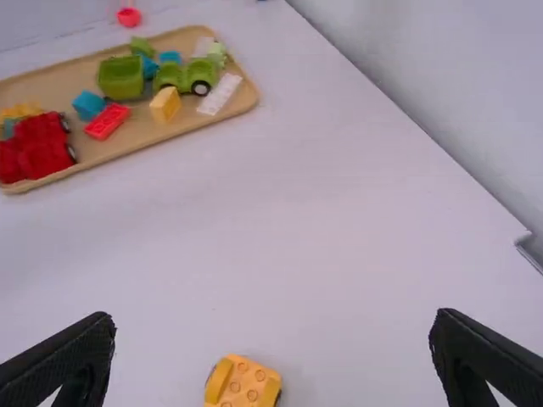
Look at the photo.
### If arms enter from the left and right edges of the photo and the nearer arm always does the grasp, should the right arm take the tray located at <53, 85>?
no

### If the aim is to nudge the red vehicle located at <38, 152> so it ends up nearer the green car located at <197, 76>, should the gripper contact the red vehicle on its right or left side from the camera's perspective?
left

### If a detector's box slid from the green car onto the red vehicle by mistake, did it slide right or left?
left

### Is the pixel column number of the yellow block located at <165, 105> lower than that of the image's centre column?
yes

